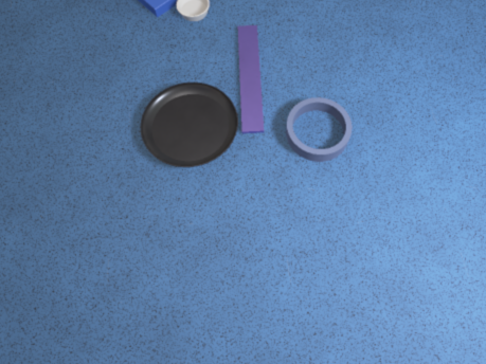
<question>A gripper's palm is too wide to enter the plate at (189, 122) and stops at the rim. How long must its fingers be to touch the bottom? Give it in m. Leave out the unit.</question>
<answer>0.011</answer>
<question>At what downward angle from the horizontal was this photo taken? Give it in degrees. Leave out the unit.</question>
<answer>68</answer>
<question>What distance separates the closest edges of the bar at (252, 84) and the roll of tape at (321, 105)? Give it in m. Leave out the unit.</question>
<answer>0.032</answer>
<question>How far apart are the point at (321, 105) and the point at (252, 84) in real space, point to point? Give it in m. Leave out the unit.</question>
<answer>0.111</answer>
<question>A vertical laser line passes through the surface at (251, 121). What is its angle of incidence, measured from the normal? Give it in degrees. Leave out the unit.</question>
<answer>0</answer>
